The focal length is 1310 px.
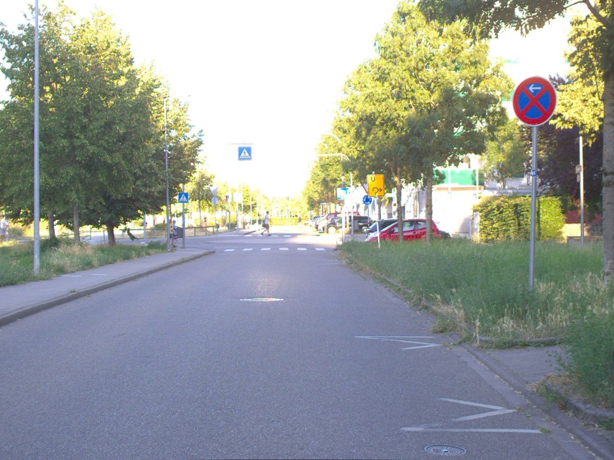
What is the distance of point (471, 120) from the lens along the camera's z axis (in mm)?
40707

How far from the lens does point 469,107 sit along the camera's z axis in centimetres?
4032

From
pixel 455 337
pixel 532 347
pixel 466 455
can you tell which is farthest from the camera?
pixel 455 337

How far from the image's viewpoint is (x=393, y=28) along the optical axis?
138 ft

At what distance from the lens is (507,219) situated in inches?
2407

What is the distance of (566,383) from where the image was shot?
1037 centimetres

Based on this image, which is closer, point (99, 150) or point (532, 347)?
point (532, 347)

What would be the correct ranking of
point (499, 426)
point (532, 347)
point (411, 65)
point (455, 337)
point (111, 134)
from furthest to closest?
point (111, 134)
point (411, 65)
point (455, 337)
point (532, 347)
point (499, 426)

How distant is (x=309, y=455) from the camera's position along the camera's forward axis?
831 centimetres

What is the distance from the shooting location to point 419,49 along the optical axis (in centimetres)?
4127

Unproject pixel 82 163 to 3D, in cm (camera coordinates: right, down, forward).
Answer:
(-765, -226, 4462)

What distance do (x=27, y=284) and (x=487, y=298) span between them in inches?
550

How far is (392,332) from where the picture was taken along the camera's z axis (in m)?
16.7

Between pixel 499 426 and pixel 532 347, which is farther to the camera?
pixel 532 347

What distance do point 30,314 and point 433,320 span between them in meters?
5.91

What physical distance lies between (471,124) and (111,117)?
11900 mm

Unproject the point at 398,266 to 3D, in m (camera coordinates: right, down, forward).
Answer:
(2.02, 0.80, 28.94)

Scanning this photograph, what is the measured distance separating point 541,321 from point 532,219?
41382 mm

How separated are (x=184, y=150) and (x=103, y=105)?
64.2 feet

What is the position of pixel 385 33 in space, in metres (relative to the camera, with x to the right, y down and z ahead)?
(2.53, -6.28, 42.30)

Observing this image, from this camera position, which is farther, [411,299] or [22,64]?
[22,64]

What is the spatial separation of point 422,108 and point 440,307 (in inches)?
1005

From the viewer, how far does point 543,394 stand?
10.9m
